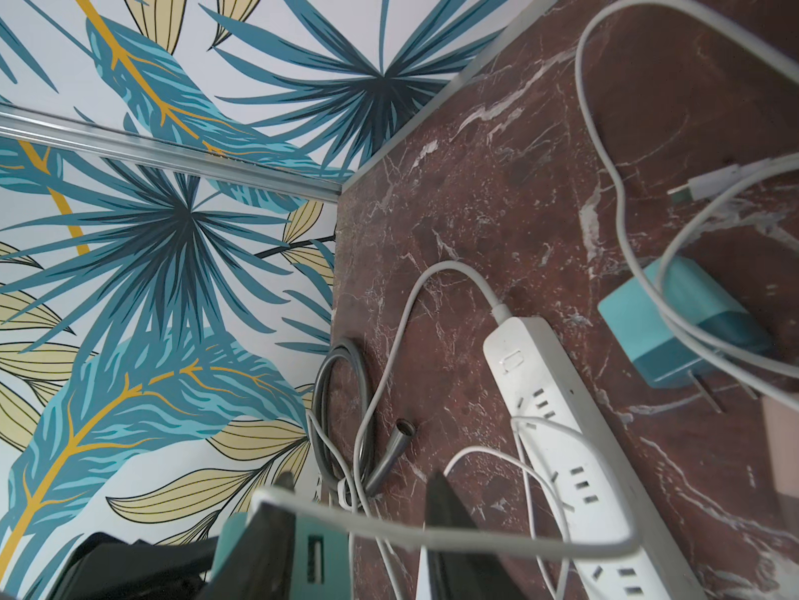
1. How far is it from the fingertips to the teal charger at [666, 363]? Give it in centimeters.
about 14.9 cm
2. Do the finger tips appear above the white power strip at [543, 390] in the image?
no
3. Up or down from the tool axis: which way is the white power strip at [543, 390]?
down
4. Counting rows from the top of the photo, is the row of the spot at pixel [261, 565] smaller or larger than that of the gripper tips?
larger
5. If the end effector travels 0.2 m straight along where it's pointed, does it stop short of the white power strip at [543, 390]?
no
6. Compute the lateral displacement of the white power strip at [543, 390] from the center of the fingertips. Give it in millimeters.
right: 111 mm
